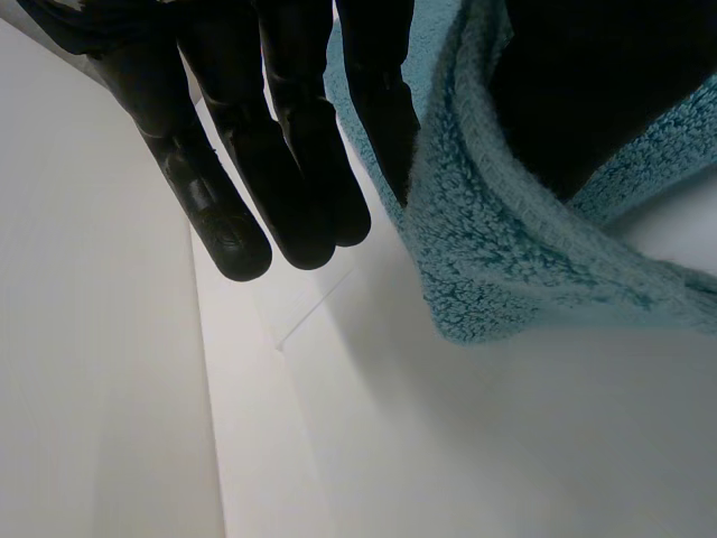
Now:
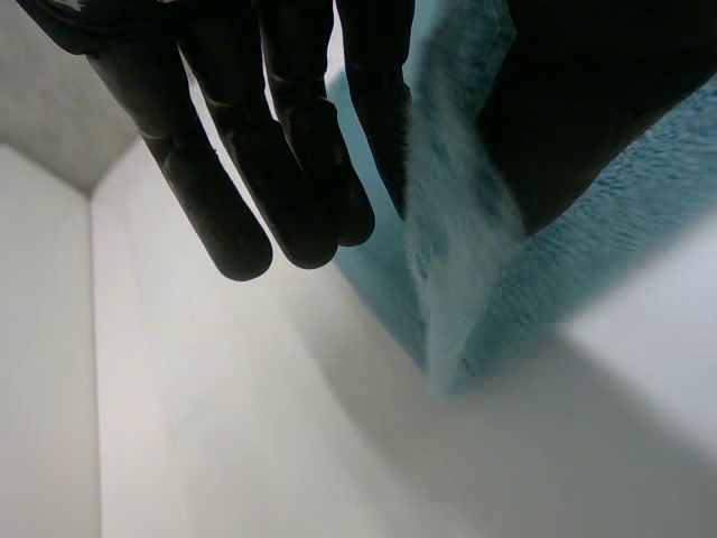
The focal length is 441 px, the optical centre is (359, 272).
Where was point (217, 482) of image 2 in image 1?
[329, 379]
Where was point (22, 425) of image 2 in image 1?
[136, 330]
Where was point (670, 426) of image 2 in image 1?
out of view
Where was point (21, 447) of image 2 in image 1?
[136, 350]
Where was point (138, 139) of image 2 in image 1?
hidden
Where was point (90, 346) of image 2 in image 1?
[189, 266]
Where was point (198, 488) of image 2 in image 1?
[309, 386]
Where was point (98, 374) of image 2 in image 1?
[198, 291]
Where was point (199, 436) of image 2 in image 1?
[306, 336]
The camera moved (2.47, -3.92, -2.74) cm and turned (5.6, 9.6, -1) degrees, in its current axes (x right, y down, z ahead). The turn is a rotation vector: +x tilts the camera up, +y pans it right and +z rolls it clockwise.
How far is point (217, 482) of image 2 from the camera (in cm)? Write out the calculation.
In image 1: (329, 379)
Lens distortion: small
Corrected for the turn = (329, 379) rotated by (-5.6, -9.6, 1) degrees = (249, 428)
Disparity in y = 428 − 482 = -54 px
Pixels from centre = 428 − 272 = 156 px
Depth = (focal length × move down − pixels from centre × move ahead) / disparity = (441 × (-3.92) − 156 × (-2.74)) / (-54) = (-1728.72 − (-427.44)) / (-54) = -1301.28 / (-54) = 24.1 cm
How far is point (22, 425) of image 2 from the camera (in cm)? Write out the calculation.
In image 1: (136, 330)
Lens distortion: small
Corrected for the turn = (136, 330) rotated by (-5.6, -9.6, 1) degrees = (26, 379)
Disparity in y = 379 − 425 = -46 px
Pixels from centre = 379 − 272 = 107 px
Depth = (focal length × move down − pixels from centre × move ahead) / disparity = (441 × (-3.92) − 107 × (-2.74)) / (-46) = (-1728.72 − (-293.18)) / (-46) = -1435.54 / (-46) = 31.2 cm
